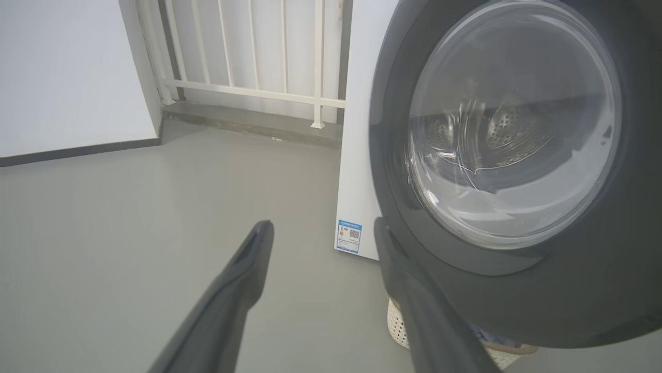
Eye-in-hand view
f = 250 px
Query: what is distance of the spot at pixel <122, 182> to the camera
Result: ~102.7 centimeters
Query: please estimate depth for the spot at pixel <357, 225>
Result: ~66.4 centimeters
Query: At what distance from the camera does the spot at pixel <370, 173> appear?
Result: ~57.9 centimeters
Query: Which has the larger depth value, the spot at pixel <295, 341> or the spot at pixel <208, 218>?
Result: The spot at pixel <208, 218>
